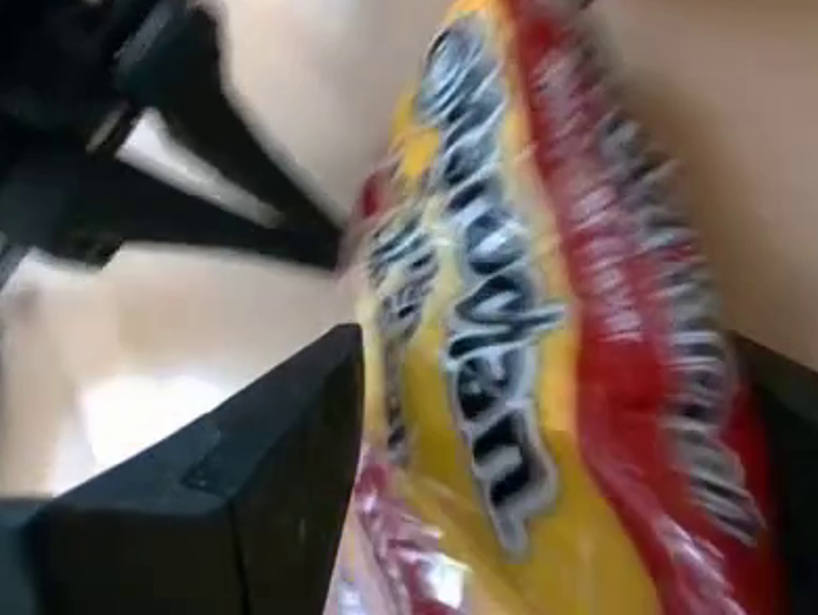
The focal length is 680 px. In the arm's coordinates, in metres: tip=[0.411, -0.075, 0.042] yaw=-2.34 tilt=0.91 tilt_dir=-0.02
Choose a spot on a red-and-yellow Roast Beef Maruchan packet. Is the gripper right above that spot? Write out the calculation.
Red-and-yellow Roast Beef Maruchan packet: pixel (470, 529)
Where the gripper would land: (521, 353)
Gap right in the image ≈ 0.002 m
Gap up in the image ≈ -0.025 m
Image right, in the arm's axes = (cos(yaw), sin(yaw)) = (cos(-2.34), sin(-2.34)) = (-0.696, -0.718)
Image up, in the arm's axes = (-sin(yaw), cos(yaw)) = (0.718, -0.696)
Move = gap right × image right + gap up × image up = 0.002 × (-0.696, -0.718) + (-0.025) × (0.718, -0.696) = (-0.019, 0.016) m
Target = tip + move = (0.411, -0.075) + (-0.019, 0.016) = (0.392, -0.059) m
Distance to move = √((-0.019)² + 0.016²) = 0.025 m
Lined up (within 0.02 m)? 0.025 ≥ 0.02, so no
